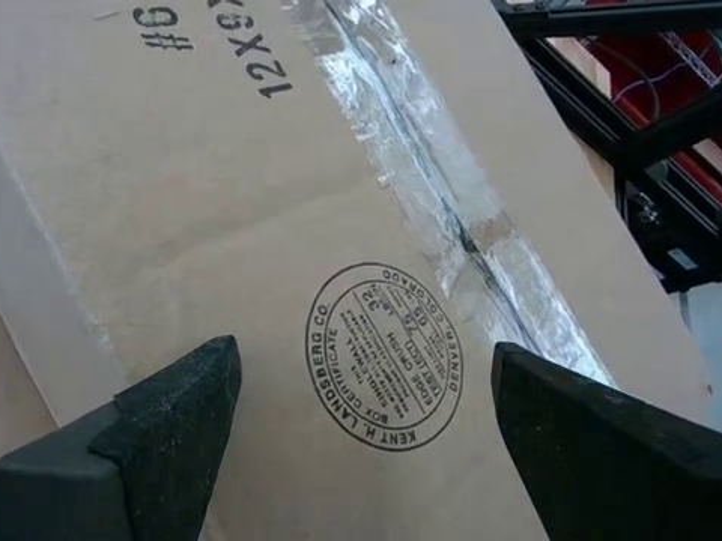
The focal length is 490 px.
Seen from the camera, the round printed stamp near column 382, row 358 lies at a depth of 0.14m.
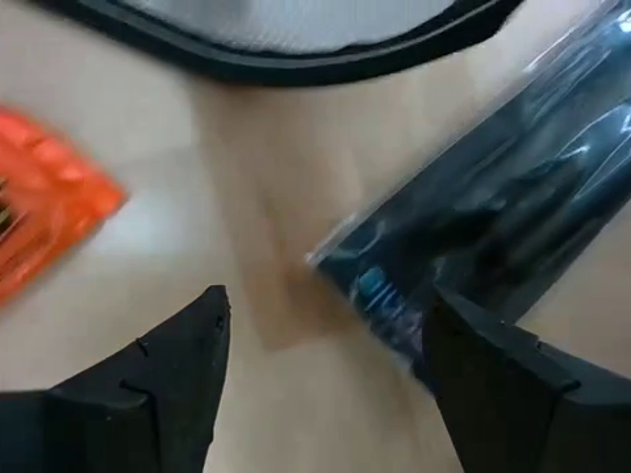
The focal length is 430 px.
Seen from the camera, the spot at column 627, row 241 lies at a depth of 0.16m.
